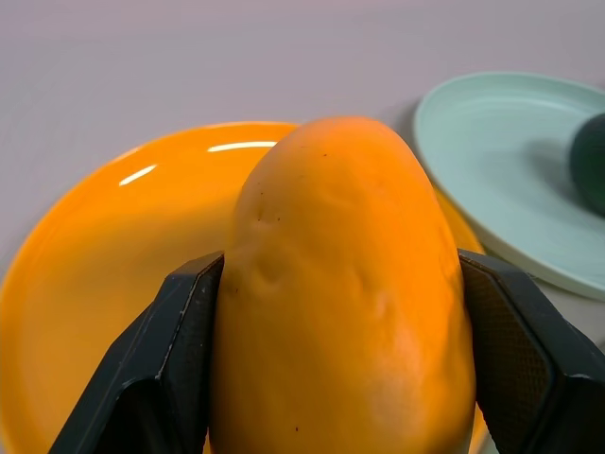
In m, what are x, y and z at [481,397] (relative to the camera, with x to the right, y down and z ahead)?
(0.037, 0.035, 0.076)

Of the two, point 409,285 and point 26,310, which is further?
point 26,310

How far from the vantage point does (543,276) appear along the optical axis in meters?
0.177

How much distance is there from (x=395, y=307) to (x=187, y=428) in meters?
0.042

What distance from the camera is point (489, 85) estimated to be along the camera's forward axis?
28.0cm

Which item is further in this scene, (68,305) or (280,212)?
(68,305)

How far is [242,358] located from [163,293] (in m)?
0.020

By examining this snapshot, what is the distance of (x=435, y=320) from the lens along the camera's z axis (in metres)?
0.070

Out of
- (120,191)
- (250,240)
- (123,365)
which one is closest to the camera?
(123,365)

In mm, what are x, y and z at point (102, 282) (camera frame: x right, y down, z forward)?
(-89, 24, 166)

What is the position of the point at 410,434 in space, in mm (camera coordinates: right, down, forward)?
(18, 34, 61)

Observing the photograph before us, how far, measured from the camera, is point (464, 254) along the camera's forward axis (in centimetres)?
8.8

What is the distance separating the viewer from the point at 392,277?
69 millimetres

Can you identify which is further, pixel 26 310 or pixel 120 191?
pixel 120 191

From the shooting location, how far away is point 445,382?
6.7 centimetres

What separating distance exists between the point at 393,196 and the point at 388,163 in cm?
1.1

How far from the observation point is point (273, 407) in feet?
0.211

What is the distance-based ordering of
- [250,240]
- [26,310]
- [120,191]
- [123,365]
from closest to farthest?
[123,365], [250,240], [26,310], [120,191]

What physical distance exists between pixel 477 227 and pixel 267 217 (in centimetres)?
15.0

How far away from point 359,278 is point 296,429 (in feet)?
0.091

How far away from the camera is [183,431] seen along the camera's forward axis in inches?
2.46

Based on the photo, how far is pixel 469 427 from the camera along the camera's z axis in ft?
0.230

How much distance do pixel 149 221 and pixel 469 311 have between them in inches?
6.36
